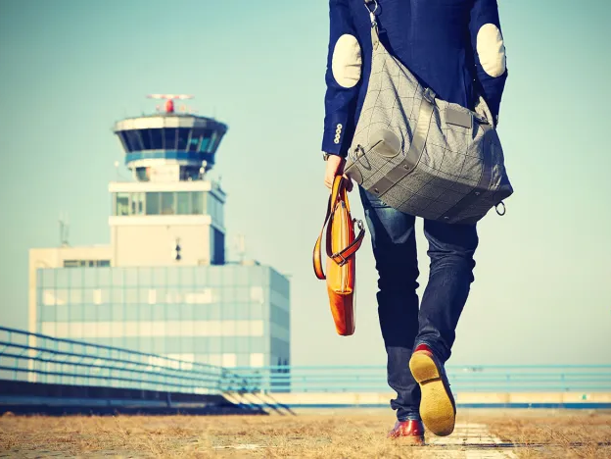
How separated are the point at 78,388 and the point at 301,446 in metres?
15.4

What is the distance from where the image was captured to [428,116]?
4.54 meters

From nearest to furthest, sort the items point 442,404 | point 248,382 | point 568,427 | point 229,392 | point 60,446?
point 442,404, point 60,446, point 568,427, point 229,392, point 248,382

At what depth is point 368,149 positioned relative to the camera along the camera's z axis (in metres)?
4.53

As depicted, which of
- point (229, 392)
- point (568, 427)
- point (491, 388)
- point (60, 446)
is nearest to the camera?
point (60, 446)

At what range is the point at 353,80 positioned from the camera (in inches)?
189

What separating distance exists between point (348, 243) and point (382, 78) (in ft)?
2.19

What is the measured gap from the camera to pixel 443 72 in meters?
4.73

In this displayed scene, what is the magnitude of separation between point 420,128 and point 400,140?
0.10m

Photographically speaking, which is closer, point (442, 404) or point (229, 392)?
point (442, 404)

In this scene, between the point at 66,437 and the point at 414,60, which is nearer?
the point at 414,60

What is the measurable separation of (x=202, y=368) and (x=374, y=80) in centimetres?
7328

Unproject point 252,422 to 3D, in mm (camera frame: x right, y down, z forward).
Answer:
(-479, 1727, 10579)

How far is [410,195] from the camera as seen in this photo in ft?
15.1

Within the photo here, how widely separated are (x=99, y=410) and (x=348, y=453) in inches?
533

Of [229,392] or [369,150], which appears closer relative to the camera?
[369,150]

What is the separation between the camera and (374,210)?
498 centimetres

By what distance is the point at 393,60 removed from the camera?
4655mm

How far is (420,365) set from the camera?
4.33 m

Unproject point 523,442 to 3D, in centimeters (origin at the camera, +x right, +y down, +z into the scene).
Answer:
(93, 91, 502)

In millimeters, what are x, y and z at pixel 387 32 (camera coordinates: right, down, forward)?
(337, -808, 4851)

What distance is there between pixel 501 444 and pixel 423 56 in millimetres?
1696

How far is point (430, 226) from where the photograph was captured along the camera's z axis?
4.93 metres
